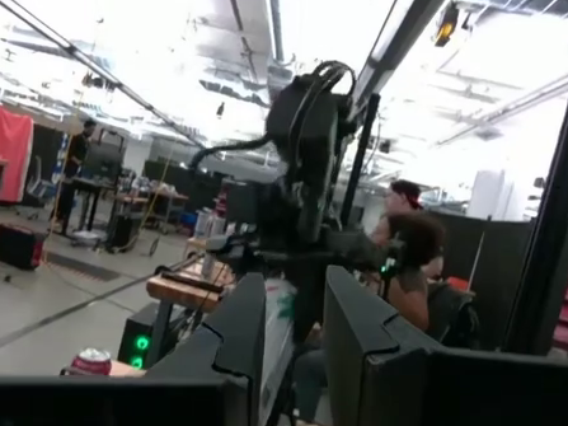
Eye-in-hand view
Measure how much further back the surface at 444,172 is relative to the surface at 66,347. Report lengths in metres. A rough figure will do. Approximately 2.9 metres
Camera-to-surface at 70,69 range (metres)? A rough figure will do. Approximately 5.1 metres
Camera-to-surface at 71,172 range (metres)? A rough figure will do. Approximately 5.3 metres
Compute the depth of the surface at 398,47 in camera coordinates. Report lengths in metres. A rough figure will do. Approximately 2.4 metres
